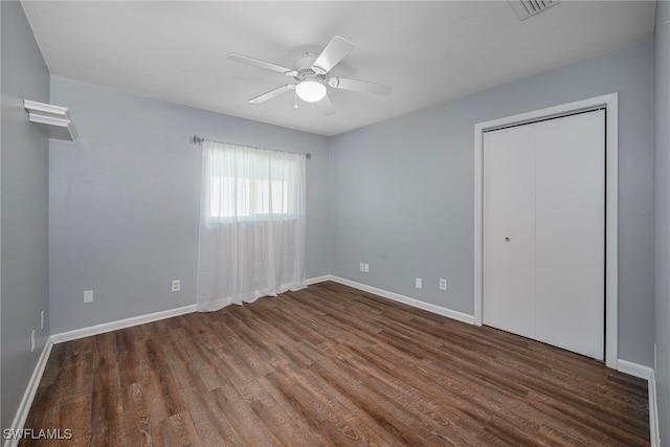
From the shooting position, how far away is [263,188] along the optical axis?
13.3ft

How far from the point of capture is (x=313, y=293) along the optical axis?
4199 mm

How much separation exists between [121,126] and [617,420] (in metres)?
4.67

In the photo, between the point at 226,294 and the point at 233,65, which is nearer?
the point at 233,65

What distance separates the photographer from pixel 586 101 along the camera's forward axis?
7.71 feet

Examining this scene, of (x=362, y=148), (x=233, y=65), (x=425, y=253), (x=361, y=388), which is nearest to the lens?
(x=361, y=388)

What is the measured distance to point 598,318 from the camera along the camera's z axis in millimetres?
2365

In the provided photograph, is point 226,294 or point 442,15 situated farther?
point 226,294

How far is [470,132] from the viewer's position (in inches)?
122

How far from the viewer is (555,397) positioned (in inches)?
75.8

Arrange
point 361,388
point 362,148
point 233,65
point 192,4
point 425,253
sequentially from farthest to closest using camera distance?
point 362,148
point 425,253
point 233,65
point 361,388
point 192,4

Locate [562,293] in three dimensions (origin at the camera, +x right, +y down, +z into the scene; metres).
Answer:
(2.03, 0.63, 2.55)

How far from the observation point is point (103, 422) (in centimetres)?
171

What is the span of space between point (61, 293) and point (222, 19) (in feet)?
9.30

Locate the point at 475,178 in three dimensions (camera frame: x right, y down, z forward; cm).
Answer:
(150, -48, 305)

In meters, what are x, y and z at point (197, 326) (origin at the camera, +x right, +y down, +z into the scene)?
(-1.49, 1.11, 3.09)

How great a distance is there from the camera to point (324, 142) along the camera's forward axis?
4.84m

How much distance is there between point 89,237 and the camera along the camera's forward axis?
283cm

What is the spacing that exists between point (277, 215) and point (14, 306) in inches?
112

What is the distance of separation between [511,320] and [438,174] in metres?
1.74

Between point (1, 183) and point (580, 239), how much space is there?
3.89m

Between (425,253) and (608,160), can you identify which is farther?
(425,253)

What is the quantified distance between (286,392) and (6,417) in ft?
4.78
